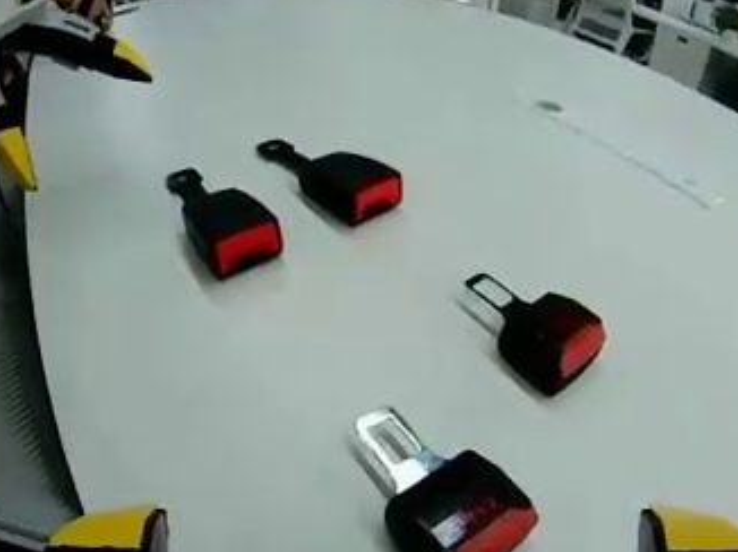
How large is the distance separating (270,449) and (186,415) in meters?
0.05

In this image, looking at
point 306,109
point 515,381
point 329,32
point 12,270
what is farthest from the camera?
point 329,32

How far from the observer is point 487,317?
0.977ft

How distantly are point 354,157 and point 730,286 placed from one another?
361 millimetres

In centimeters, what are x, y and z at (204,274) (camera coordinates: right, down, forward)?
(-11.1, -0.2, 31.2)

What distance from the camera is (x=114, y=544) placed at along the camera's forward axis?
3.08 inches

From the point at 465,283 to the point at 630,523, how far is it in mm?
175

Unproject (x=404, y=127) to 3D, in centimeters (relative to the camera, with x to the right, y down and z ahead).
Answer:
(3.9, -16.9, 52.9)

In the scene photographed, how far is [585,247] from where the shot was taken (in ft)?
1.23

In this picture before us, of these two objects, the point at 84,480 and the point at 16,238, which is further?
the point at 16,238

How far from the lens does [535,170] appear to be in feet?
1.58

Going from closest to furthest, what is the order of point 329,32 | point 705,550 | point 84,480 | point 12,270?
point 705,550, point 84,480, point 12,270, point 329,32

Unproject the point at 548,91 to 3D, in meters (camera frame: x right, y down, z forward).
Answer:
(0.288, -0.305, 0.704)

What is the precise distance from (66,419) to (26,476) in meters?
0.04

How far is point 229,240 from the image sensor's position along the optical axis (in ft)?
0.96

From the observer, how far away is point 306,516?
19.0 cm

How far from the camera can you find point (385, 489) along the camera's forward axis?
20.4cm

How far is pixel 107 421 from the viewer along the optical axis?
21.7 centimetres

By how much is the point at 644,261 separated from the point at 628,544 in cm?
26.1

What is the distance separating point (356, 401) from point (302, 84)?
1.633 ft

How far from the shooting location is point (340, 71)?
2.189 ft

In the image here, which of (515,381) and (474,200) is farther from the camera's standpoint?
(474,200)
